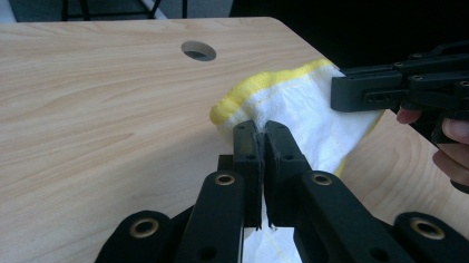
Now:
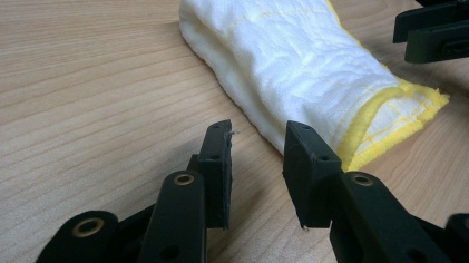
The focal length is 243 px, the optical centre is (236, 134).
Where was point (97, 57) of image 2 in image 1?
out of view
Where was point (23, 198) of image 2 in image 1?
out of view
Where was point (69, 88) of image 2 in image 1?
out of view
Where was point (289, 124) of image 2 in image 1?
on the gripper
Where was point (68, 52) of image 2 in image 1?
out of view
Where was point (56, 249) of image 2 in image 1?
on the gripper
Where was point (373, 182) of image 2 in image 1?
on the gripper
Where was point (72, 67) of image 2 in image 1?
out of view
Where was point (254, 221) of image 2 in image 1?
out of view
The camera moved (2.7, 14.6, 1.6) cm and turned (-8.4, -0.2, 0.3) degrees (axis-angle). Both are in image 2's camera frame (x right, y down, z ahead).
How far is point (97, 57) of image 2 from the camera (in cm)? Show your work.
Same point in image 1: out of view, so can't triangulate
Depth by eye ≈ 12.8 cm
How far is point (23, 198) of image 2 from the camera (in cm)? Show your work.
Same point in image 1: out of view, so can't triangulate
Depth by eye ≈ 8.5 cm
